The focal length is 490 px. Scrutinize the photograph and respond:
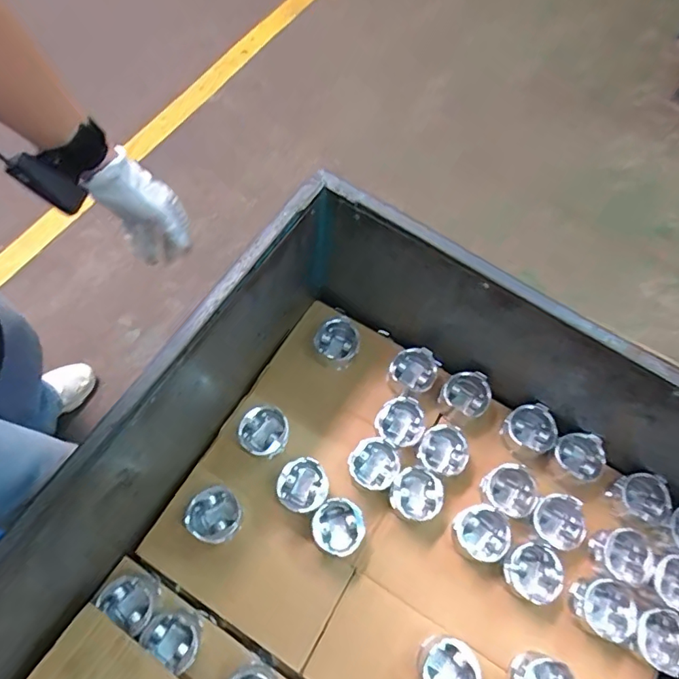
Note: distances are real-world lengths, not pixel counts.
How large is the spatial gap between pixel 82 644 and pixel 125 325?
839mm

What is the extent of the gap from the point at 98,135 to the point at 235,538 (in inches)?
21.71

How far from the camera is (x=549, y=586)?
2.203 ft

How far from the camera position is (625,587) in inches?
26.61

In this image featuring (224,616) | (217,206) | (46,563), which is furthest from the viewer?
(217,206)

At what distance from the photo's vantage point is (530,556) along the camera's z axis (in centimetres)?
69.6

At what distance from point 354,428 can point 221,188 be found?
3.144 feet

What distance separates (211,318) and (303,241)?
0.177m

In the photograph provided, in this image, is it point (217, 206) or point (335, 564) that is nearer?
point (335, 564)

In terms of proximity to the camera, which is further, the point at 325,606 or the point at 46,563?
the point at 325,606

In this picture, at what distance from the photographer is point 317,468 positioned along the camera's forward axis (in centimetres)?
71.6

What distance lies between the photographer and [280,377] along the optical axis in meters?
0.815

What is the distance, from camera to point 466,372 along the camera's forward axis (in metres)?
0.774

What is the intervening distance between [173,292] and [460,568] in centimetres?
89.0

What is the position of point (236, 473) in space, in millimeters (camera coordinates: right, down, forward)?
(-158, 205, 754)

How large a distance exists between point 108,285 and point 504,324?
1.091 m

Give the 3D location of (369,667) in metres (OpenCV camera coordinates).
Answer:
(0.040, 0.436, 0.653)

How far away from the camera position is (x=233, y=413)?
2.588 ft

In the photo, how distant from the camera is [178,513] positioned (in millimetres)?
725

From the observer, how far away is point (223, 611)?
667 millimetres

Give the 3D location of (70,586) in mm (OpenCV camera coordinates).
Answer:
(-324, 297, 591)

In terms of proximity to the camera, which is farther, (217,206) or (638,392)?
(217,206)

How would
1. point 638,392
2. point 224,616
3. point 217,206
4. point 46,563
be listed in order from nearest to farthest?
1. point 46,563
2. point 638,392
3. point 224,616
4. point 217,206
